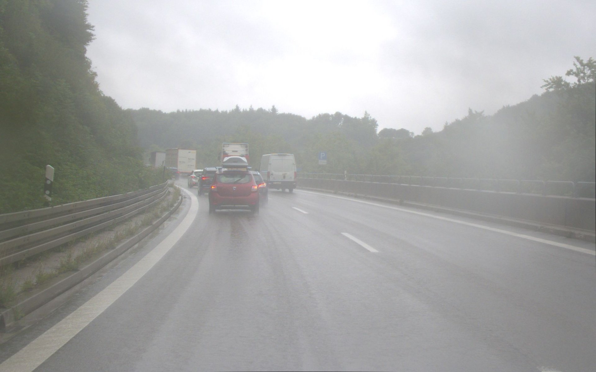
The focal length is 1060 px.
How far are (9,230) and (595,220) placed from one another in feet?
51.4

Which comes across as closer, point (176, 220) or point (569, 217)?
point (569, 217)

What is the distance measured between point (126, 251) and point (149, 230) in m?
5.78

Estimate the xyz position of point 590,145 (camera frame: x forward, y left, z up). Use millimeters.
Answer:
(44233, -12257, 1532)

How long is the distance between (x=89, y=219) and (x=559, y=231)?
11.7m

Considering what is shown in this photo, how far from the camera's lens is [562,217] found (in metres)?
27.4

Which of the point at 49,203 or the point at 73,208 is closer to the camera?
the point at 73,208

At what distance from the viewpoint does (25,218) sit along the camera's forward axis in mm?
14081

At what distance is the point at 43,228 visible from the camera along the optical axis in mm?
16191

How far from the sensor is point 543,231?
86.8ft

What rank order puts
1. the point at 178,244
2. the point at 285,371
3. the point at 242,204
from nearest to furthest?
the point at 285,371 → the point at 178,244 → the point at 242,204

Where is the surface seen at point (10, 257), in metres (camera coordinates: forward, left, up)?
(13.44, 3.62, -0.95)

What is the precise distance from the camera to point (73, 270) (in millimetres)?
14339

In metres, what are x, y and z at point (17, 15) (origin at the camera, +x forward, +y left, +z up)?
(44.64, 11.70, 6.98)

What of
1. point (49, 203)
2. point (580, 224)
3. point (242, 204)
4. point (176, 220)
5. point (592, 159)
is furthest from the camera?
point (592, 159)

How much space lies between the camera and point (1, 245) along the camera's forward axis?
13131 mm

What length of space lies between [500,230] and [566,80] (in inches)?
1068

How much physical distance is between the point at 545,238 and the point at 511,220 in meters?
6.07

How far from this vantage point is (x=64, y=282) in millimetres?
13352

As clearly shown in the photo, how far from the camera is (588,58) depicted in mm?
51889

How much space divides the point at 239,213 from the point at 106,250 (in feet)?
57.9

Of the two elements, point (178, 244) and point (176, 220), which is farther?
point (176, 220)

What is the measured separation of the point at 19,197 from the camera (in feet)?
52.8
